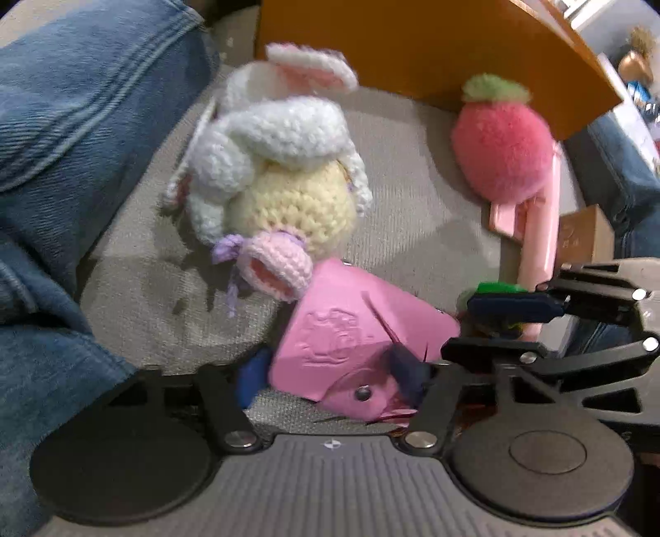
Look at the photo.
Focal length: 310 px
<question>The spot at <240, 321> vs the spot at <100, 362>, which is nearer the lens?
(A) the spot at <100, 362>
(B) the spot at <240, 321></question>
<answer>(A) the spot at <100, 362></answer>
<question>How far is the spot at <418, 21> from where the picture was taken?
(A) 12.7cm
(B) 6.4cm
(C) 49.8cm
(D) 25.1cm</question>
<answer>(A) 12.7cm</answer>
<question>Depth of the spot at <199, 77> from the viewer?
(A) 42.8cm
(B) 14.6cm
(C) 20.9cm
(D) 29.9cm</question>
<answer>(B) 14.6cm</answer>
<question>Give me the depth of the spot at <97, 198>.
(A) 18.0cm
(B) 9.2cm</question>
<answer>(B) 9.2cm</answer>
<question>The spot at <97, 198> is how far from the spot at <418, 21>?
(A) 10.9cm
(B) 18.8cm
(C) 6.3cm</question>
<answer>(B) 18.8cm</answer>
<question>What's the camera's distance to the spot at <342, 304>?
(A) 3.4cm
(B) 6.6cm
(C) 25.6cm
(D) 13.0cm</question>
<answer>(D) 13.0cm</answer>
